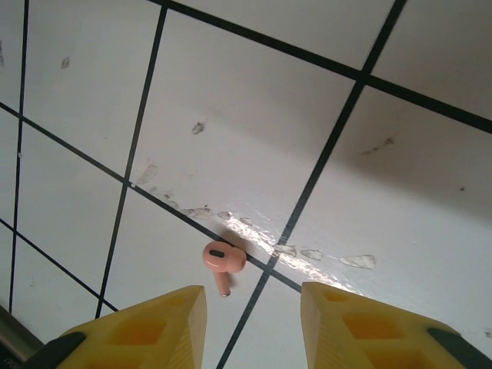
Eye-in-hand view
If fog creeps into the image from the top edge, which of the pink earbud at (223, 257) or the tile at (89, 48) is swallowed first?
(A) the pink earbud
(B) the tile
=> B
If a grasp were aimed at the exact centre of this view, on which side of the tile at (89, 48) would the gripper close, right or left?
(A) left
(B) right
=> B
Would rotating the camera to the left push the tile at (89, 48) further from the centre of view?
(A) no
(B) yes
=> A
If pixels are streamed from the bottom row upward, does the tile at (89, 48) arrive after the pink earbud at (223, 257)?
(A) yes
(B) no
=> A
